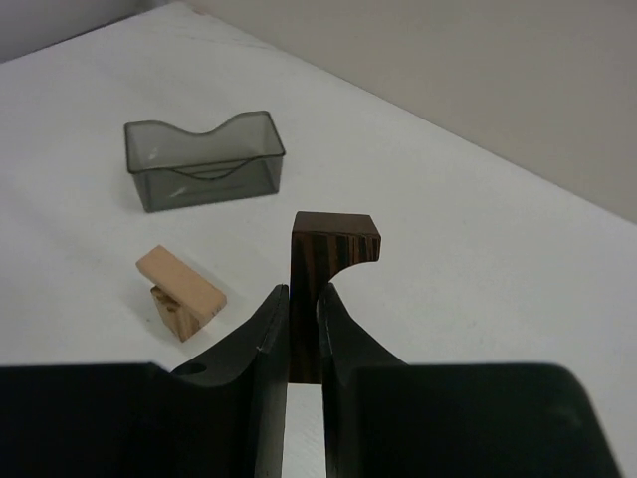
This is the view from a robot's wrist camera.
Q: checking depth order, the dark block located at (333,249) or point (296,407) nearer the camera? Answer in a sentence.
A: The dark block located at (333,249) is nearer the lens.
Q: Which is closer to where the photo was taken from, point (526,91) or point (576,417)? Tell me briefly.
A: Should be point (576,417).
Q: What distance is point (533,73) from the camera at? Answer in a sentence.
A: Point (533,73) sits about 0.475 m away.
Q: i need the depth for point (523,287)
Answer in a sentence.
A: Its depth is about 0.435 m.
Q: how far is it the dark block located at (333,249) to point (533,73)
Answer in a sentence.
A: They're about 0.477 m apart.
